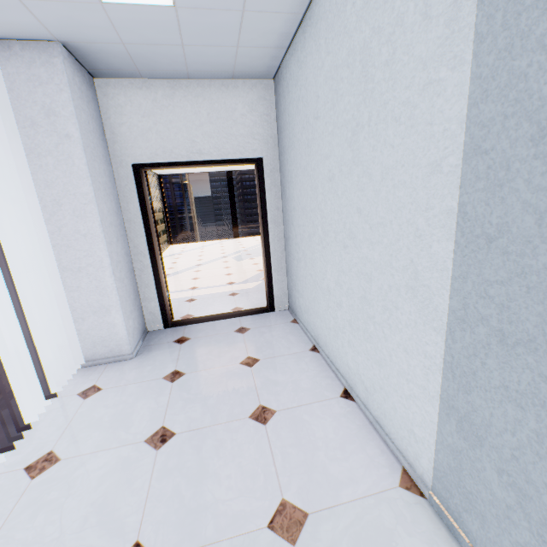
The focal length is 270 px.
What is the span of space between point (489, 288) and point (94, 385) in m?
3.16

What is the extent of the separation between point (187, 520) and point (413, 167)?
2.10 metres

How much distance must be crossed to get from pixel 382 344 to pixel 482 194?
1.04 metres

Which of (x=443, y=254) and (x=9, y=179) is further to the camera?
(x=9, y=179)

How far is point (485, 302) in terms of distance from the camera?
1.00 meters

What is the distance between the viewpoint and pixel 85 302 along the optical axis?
2.82 m

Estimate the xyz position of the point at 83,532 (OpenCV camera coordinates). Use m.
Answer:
(-0.99, 1.34, 1.42)

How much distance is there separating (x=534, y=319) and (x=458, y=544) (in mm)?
1177

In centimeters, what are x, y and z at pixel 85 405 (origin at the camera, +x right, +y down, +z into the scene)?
(-163, 114, 237)

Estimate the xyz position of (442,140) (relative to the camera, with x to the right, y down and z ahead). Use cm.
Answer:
(67, -53, 109)

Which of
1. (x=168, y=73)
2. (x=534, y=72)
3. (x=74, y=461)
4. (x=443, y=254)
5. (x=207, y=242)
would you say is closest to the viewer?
(x=534, y=72)

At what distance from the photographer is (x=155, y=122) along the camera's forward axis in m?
3.18

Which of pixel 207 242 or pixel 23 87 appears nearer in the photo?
pixel 23 87

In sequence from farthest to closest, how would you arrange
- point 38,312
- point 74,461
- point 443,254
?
point 38,312, point 74,461, point 443,254

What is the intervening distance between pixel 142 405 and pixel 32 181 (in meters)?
2.23

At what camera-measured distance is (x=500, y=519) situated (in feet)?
3.44

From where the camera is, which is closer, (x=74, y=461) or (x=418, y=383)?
(x=418, y=383)

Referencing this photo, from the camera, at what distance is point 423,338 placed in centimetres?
134

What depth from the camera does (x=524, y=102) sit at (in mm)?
798

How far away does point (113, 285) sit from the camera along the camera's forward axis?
9.31 ft

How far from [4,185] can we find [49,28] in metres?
1.33

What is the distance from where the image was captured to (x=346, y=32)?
1657 millimetres

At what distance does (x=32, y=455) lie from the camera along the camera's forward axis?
190 centimetres
